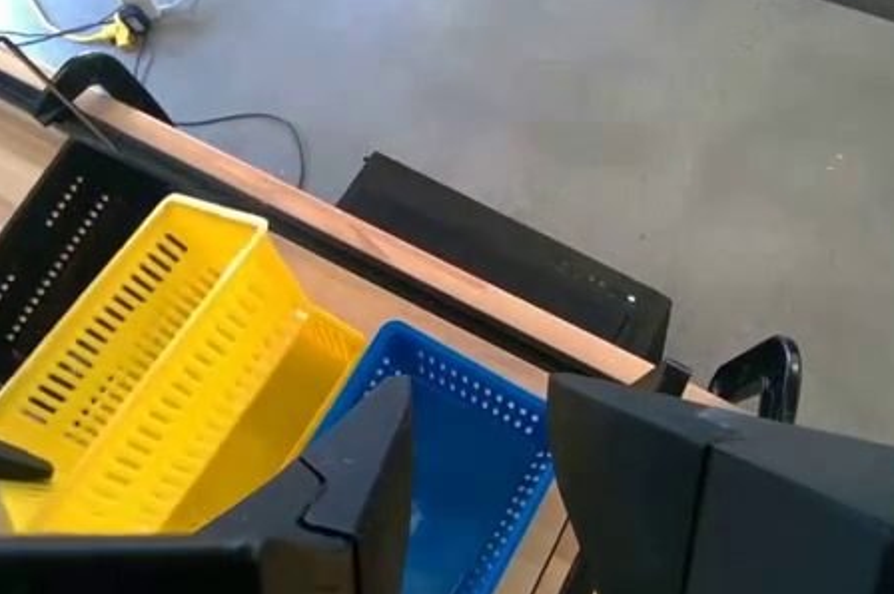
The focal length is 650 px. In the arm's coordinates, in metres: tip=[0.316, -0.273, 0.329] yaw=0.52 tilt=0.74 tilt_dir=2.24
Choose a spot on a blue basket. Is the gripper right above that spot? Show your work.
Blue basket: pixel (483, 475)
Going straight down, the gripper lands at: (506, 501)
Offset right in the image ≈ -0.014 m
Offset up in the image ≈ 0.016 m
Image right, in the arm's axes = (cos(yaw), sin(yaw)) = (cos(0.52), sin(0.52)) = (0.868, 0.497)
Image up, in the arm's axes = (-sin(yaw), cos(yaw)) = (-0.497, 0.868)
Move = offset right · image right + offset up · image up = -0.014 · (0.868, 0.497) + 0.016 · (-0.497, 0.868) = (-0.020, 0.007) m
Goal = tip + move = (0.316, -0.273) + (-0.020, 0.007) = (0.296, -0.266) m
Length of the move = √((-0.020)² + 0.007²) = 0.021 m
Lined up (within 0.02 m)? 0.021 ≥ 0.02, so no
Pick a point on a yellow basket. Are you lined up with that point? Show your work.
Yellow basket: pixel (168, 395)
Going straight down, the gripper lands at: (506, 501)
Offset right in the image ≈ -0.175 m
Offset up in the image ≈ 0.049 m
Image right, in the arm's axes = (cos(yaw), sin(yaw)) = (cos(0.52), sin(0.52)) = (0.868, 0.497)
Image up, in the arm's axes = (-sin(yaw), cos(yaw)) = (-0.497, 0.868)
Move = offset right · image right + offset up · image up = -0.175 · (0.868, 0.497) + 0.049 · (-0.497, 0.868) = (-0.176, -0.044) m
Goal = tip + move = (0.316, -0.273) + (-0.176, -0.044) = (0.140, -0.317) m
Length of the move = √((-0.176)² + (-0.044)²) = 0.181 m
Lined up (within 0.02 m)? 0.181 ≥ 0.02, so no
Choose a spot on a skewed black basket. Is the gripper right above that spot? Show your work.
Skewed black basket: pixel (88, 202)
Going straight down, the gripper lands at: (506, 501)
Offset right in the image ≈ -0.274 m
Offset up in the image ≈ 0.191 m
Image right, in the arm's axes = (cos(yaw), sin(yaw)) = (cos(0.52), sin(0.52)) = (0.868, 0.497)
Image up, in the arm's axes = (-sin(yaw), cos(yaw)) = (-0.497, 0.868)
Move = offset right · image right + offset up · image up = -0.274 · (0.868, 0.497) + 0.191 · (-0.497, 0.868) = (-0.333, 0.030) m
Goal = tip + move = (0.316, -0.273) + (-0.333, 0.030) = (-0.017, -0.243) m
Length of the move = √((-0.333)² + 0.030²) = 0.334 m
Lined up (within 0.02 m)? 0.334 ≥ 0.02, so no
